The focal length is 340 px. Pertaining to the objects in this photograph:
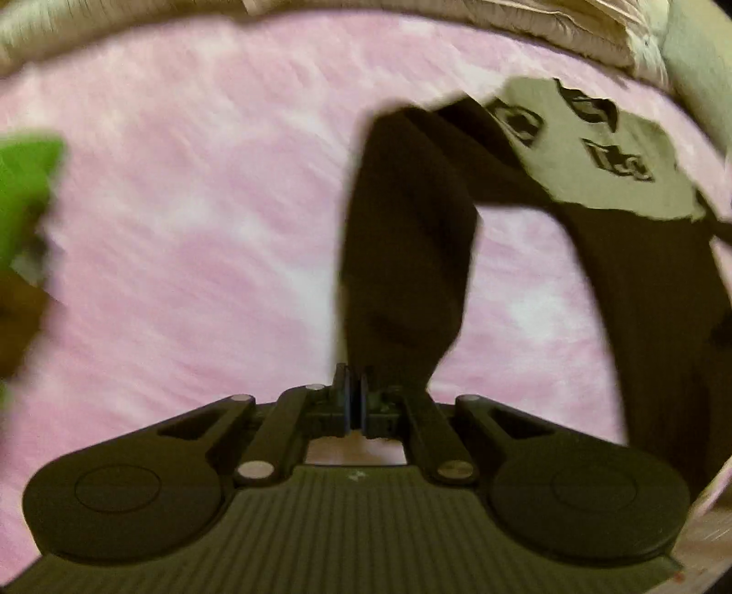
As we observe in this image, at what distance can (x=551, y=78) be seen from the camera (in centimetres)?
31.0

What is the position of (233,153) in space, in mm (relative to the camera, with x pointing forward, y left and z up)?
(210, 90, 103)

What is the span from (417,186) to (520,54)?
1.004 feet

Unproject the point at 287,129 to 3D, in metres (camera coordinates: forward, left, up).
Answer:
(0.223, 0.055, 0.125)

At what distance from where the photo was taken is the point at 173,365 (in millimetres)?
166

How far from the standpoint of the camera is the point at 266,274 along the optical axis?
190 mm

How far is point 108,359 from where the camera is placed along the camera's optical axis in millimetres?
158

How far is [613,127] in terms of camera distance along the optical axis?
0.998 ft

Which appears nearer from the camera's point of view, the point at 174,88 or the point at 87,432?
the point at 87,432

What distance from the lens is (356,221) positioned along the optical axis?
0.21m

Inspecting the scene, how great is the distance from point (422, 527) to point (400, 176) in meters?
0.21

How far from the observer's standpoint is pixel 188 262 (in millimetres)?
184

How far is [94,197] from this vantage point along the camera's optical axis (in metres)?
0.18

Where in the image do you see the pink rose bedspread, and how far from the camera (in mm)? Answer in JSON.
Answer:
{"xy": [183, 228], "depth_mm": 189}

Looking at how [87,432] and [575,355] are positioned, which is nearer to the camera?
[87,432]

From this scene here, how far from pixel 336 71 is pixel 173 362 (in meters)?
0.27
